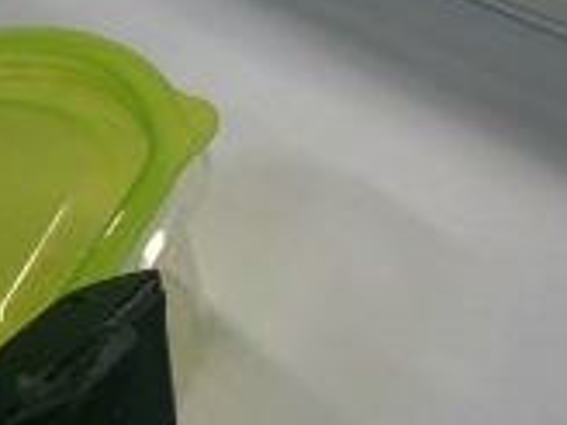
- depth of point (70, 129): 186 mm
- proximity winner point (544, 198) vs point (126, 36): point (544, 198)
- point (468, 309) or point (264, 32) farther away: point (264, 32)
